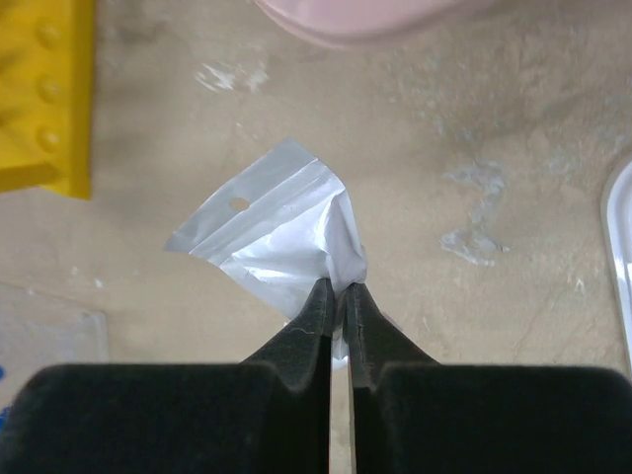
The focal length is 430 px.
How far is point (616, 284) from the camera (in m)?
0.227
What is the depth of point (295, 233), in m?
0.138
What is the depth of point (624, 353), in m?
0.238
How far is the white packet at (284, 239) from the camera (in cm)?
14.6
